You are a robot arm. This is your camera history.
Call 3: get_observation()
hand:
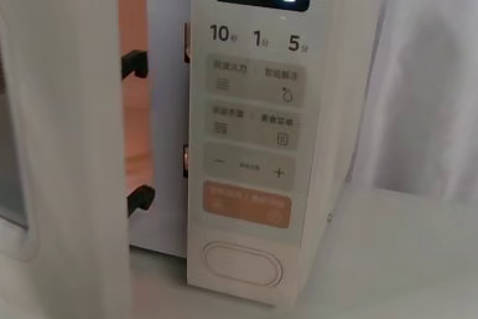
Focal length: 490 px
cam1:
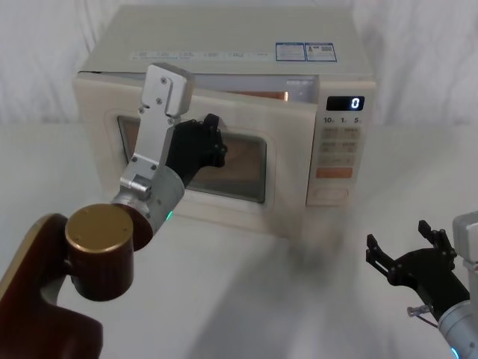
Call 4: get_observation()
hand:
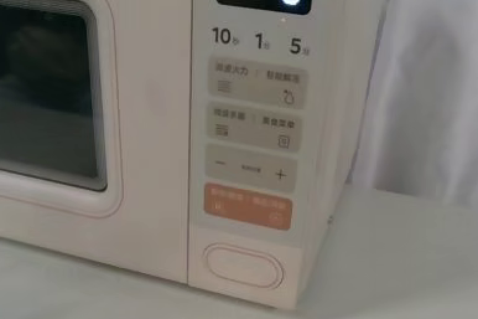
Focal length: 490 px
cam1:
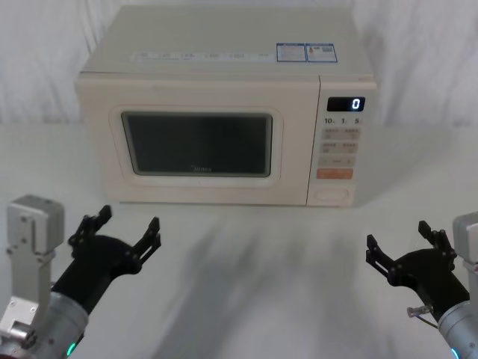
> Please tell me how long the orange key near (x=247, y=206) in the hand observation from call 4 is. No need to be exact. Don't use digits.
Six centimetres.
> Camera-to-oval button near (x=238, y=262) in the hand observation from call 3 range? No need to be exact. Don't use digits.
Thirty-four centimetres.
